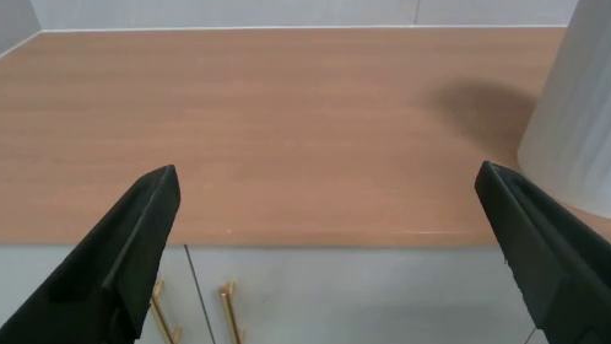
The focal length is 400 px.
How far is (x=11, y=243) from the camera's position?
0.37 metres

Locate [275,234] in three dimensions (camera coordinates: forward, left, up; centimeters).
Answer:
(36.8, 2.8, -5.8)

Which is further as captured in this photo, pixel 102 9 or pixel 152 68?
pixel 102 9

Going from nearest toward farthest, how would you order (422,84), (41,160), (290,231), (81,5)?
1. (290,231)
2. (41,160)
3. (422,84)
4. (81,5)

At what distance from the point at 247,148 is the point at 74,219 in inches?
7.95

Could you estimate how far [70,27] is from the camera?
0.84m

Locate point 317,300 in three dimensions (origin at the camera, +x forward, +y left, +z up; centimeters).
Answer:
(43.7, -1.3, -14.4)

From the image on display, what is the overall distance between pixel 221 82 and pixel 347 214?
35.2 cm

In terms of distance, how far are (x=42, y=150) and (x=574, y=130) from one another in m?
0.59

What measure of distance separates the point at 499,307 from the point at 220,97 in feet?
1.53

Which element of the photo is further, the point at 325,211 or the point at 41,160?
the point at 41,160

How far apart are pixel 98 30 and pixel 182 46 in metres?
0.23

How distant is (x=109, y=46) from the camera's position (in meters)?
0.77

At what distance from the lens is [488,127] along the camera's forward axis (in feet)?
1.71

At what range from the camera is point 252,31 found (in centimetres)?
83.8

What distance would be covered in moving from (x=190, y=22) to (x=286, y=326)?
659 mm

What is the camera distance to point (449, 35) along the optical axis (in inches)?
32.19

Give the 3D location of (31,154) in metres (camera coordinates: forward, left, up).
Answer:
(0.479, 0.337, 0.022)

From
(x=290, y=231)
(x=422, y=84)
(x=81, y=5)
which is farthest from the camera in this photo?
(x=81, y=5)

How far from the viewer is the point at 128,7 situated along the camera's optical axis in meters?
0.82

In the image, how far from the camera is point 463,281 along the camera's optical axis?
0.42 meters

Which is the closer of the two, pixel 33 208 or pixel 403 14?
pixel 33 208

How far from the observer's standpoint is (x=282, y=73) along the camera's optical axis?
661mm
